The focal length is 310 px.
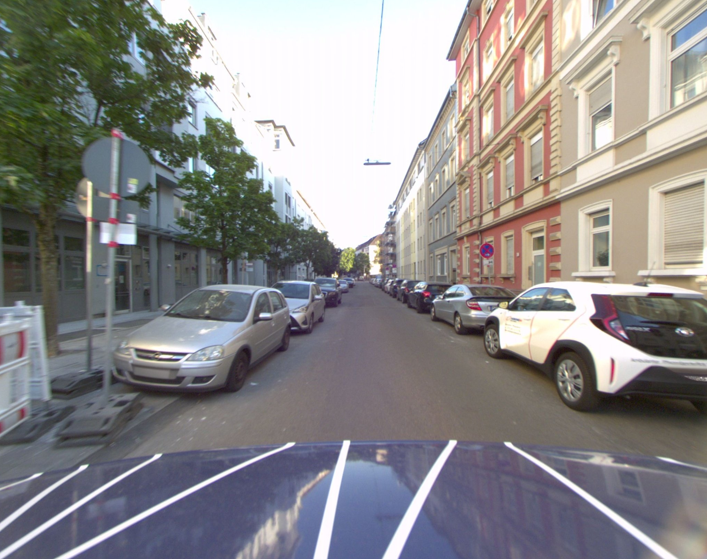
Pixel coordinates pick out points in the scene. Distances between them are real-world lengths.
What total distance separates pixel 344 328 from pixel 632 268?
8.06 meters

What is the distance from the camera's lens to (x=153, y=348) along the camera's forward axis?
3.96 meters

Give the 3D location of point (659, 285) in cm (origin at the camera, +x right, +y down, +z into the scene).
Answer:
(711, 14, 747)

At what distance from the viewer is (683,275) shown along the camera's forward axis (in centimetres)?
677

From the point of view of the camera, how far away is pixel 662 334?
3.31 meters

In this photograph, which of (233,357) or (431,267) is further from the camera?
(431,267)

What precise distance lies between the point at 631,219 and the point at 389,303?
13.4 meters

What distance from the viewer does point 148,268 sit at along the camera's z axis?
15931 millimetres

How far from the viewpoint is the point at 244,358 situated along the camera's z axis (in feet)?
15.1

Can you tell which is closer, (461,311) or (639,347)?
(639,347)

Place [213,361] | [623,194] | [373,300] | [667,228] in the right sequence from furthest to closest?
[373,300], [623,194], [667,228], [213,361]

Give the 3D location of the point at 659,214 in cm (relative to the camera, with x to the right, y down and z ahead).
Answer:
(711, -150, 750)

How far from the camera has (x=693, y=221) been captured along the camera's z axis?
22.7 ft

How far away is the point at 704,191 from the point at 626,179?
1893mm

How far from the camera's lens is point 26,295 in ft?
29.9

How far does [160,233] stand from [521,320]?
14.4 metres

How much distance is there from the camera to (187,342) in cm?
415

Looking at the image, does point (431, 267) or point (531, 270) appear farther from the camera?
point (431, 267)

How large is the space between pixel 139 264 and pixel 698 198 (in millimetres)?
18272

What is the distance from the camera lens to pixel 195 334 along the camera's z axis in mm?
4464

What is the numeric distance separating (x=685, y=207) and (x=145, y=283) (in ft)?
66.0

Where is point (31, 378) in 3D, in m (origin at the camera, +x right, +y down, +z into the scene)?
(-3.23, 1.00, 3.06)

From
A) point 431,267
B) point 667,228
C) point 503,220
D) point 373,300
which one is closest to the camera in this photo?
point 667,228
